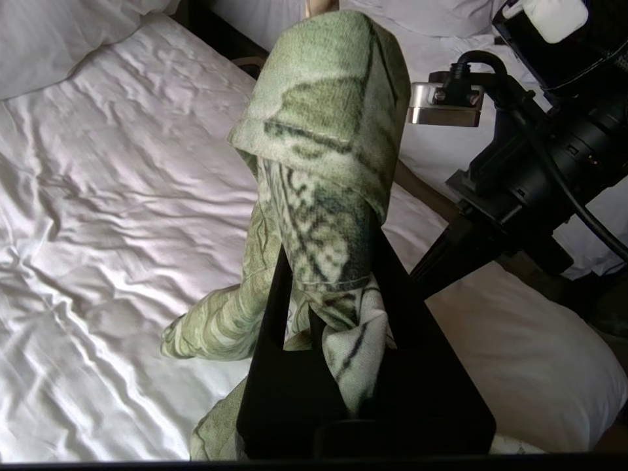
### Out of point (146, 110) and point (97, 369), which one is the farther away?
Of point (146, 110) and point (97, 369), the one farther from the camera is point (146, 110).

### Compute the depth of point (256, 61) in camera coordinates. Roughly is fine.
Point (256, 61) sits 1534 mm from the camera.

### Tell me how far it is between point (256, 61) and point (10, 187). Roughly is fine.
Point (10, 187) lies at a distance from point (256, 61) of about 1116 mm.

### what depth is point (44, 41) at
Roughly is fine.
The distance from the camera to point (44, 41) is 746 mm.

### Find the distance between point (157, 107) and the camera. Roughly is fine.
The depth of point (157, 107) is 784 mm.

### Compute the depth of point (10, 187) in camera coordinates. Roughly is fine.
From the lens, point (10, 187) is about 595 mm away.

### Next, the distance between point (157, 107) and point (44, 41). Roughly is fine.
The distance from point (157, 107) to point (44, 41) is 227 mm.

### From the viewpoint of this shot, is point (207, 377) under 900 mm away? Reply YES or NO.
YES.

